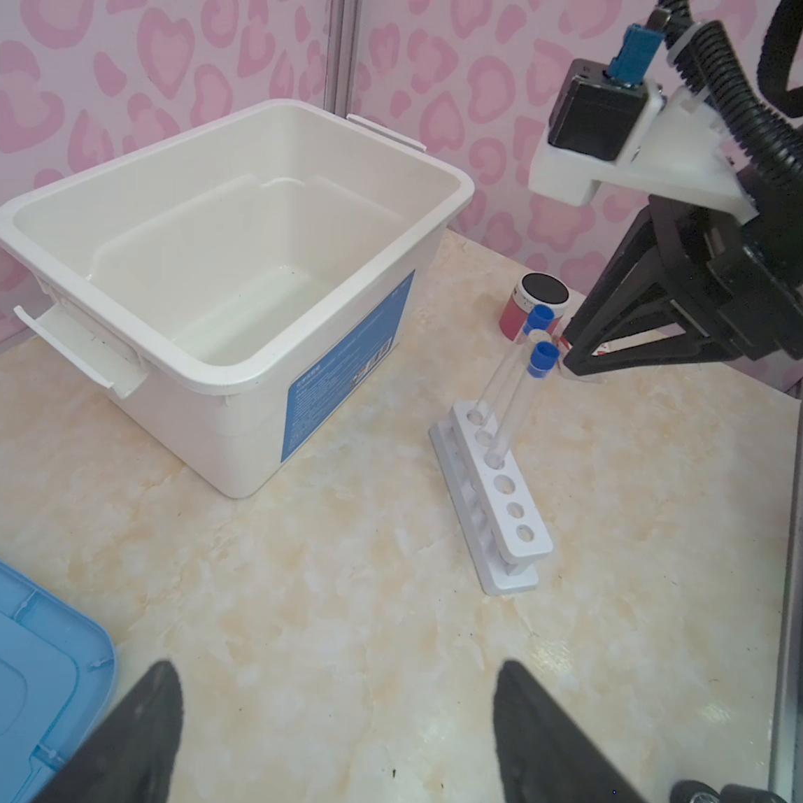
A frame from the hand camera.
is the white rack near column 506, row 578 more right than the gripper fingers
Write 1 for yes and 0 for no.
1

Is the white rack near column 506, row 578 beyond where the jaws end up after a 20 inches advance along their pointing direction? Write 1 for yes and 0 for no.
0

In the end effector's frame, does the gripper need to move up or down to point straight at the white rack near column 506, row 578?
down

